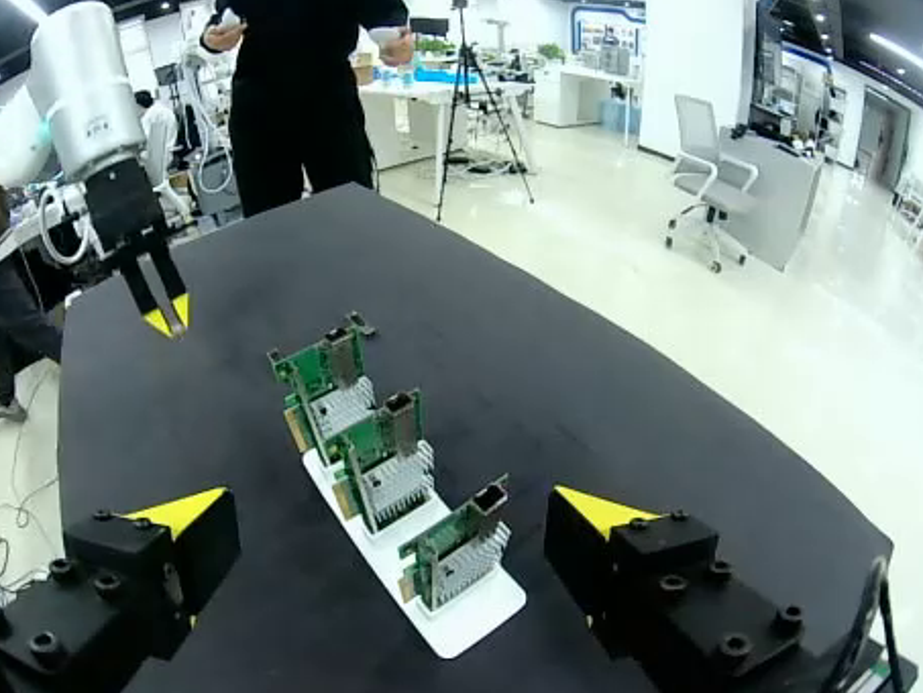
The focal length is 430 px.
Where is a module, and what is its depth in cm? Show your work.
Pixel: (382, 455)
Endpoints: (337, 497), (423, 439)
Apparent size = √((423 − 337)² + (497 − 439)²) = 104 px
Real size ≈ 6.6 cm
Depth = focal length × real size / apparent size = 430 × 6.6 / 104 = 27.3 cm
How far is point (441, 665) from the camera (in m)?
0.241
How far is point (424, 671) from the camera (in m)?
0.238
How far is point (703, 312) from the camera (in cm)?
170.9
